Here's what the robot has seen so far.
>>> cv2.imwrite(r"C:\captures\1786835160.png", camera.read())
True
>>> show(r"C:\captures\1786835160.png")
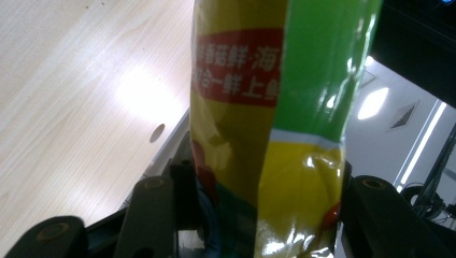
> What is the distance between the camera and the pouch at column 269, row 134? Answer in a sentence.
In camera coordinates, the pouch at column 269, row 134 has a depth of 57 mm.
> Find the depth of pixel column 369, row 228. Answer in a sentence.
The photo places pixel column 369, row 228 at a depth of 59 mm.
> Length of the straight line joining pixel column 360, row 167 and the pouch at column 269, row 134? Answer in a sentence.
distance from pixel column 360, row 167 to the pouch at column 269, row 134 is roughly 2282 mm
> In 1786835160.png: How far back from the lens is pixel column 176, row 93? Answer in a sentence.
The camera sees pixel column 176, row 93 at a depth of 482 mm.
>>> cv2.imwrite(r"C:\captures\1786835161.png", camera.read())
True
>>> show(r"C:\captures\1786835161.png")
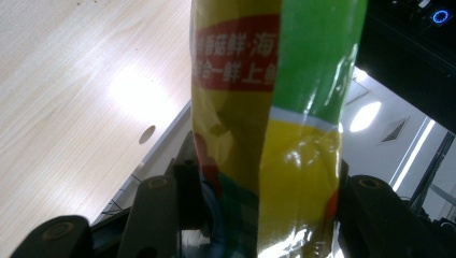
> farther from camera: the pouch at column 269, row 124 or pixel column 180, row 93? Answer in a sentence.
Of the pouch at column 269, row 124 and pixel column 180, row 93, the one farther from the camera is pixel column 180, row 93.
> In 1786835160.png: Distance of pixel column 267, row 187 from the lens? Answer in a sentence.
Along the camera's viewing axis, pixel column 267, row 187 is 60 mm out.
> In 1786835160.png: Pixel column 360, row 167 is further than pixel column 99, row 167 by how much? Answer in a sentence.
The front-to-back separation from pixel column 99, row 167 back to pixel column 360, row 167 is 1630 mm.
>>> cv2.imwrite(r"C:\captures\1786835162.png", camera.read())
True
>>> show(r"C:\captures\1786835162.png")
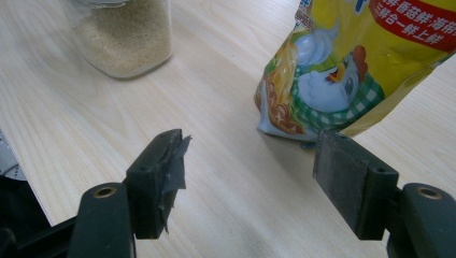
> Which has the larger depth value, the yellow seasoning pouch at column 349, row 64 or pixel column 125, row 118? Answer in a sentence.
Of the yellow seasoning pouch at column 349, row 64 and pixel column 125, row 118, the one sitting further away is pixel column 125, row 118.
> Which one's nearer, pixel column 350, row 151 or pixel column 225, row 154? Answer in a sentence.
Looking at pixel column 350, row 151 and pixel column 225, row 154, the camera sits closer to pixel column 350, row 151.
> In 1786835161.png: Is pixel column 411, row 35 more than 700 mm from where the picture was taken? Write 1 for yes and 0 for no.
1
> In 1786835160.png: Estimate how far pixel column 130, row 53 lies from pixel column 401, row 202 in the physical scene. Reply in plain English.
Straight-line distance, pixel column 401, row 202 to pixel column 130, row 53: 296 mm.
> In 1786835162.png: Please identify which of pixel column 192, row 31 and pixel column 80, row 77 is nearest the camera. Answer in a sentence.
Out of pixel column 192, row 31 and pixel column 80, row 77, closest to the camera is pixel column 80, row 77.
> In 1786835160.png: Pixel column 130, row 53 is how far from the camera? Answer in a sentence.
The camera sees pixel column 130, row 53 at a depth of 282 mm.
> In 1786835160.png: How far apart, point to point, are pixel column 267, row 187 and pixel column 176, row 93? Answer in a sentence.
Pixel column 267, row 187 and pixel column 176, row 93 are 447 mm apart.
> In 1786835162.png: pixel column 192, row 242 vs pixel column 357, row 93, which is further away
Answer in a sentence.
Out of pixel column 192, row 242 and pixel column 357, row 93, the one further from the camera is pixel column 192, row 242.
